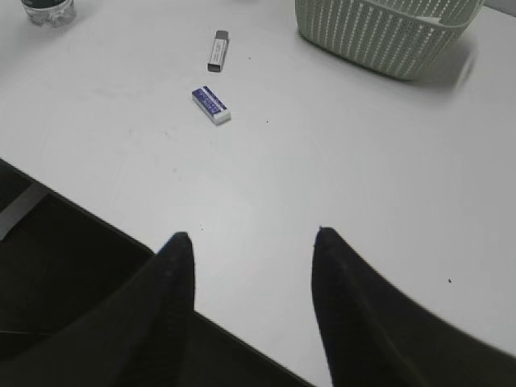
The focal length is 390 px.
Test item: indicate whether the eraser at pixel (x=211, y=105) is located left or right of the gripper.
left
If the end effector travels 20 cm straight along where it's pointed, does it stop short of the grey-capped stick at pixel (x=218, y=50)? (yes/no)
Yes
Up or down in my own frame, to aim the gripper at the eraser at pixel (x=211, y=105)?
down
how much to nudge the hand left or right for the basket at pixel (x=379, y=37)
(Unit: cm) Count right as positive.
+14.3
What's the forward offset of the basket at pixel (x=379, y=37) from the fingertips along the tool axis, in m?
0.358
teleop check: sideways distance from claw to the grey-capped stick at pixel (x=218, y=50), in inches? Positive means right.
-1.5
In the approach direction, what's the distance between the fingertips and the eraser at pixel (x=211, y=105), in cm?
31.9
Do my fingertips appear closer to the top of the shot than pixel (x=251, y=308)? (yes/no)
Yes
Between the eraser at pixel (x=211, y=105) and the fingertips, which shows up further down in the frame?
The fingertips
